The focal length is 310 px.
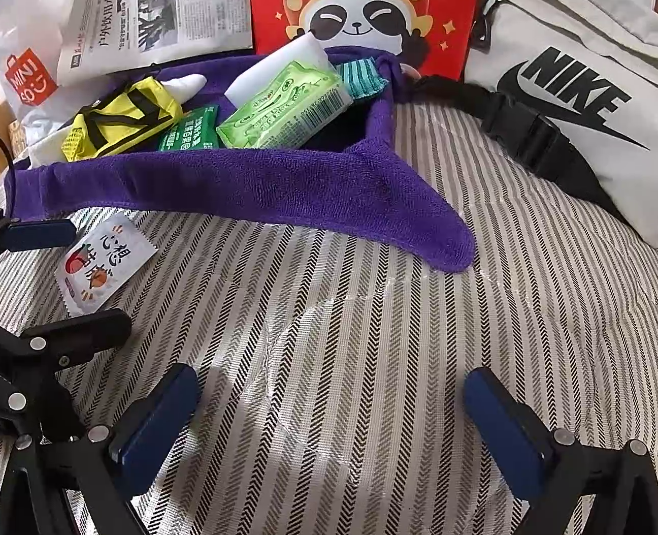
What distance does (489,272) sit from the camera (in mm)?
140

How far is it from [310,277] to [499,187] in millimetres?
145

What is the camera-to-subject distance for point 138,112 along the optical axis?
0.20 metres

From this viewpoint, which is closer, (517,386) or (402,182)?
(517,386)

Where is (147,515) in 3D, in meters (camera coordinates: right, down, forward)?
(-0.067, 0.089, 0.072)

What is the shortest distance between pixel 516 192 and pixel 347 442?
0.19 meters

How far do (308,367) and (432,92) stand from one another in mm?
286

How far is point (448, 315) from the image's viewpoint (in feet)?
0.41

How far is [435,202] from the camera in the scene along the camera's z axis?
5.19 inches

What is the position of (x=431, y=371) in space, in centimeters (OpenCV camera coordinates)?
(3.9, 3.9, 11.0)

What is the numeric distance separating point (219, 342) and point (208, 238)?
5.9 cm

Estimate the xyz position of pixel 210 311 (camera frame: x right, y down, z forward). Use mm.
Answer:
(-51, 19, 128)

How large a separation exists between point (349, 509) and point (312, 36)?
0.30 metres

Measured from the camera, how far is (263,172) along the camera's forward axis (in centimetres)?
14.1

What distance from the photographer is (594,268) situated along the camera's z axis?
141mm

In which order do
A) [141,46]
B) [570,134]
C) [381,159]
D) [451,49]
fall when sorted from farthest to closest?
1. [141,46]
2. [451,49]
3. [570,134]
4. [381,159]

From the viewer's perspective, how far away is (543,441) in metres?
0.06

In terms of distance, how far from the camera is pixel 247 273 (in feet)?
0.46

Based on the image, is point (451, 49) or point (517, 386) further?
point (451, 49)

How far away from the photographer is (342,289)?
0.13 metres

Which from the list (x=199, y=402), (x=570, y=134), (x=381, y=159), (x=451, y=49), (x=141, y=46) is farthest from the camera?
(x=141, y=46)

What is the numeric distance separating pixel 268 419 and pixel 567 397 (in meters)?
0.12

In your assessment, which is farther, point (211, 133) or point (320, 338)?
point (211, 133)
